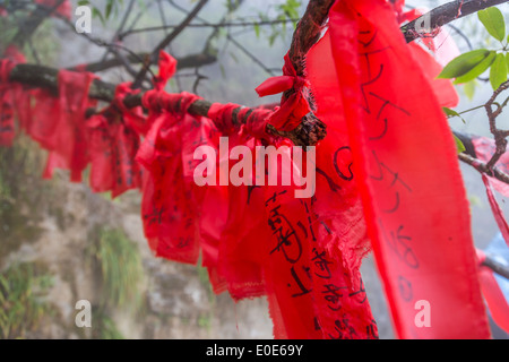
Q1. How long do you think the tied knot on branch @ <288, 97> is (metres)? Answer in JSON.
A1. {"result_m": 0.077}

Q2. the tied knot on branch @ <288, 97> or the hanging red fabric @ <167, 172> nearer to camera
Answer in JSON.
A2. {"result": "tied knot on branch"}

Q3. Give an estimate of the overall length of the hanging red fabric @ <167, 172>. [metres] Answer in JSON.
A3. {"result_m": 0.309}

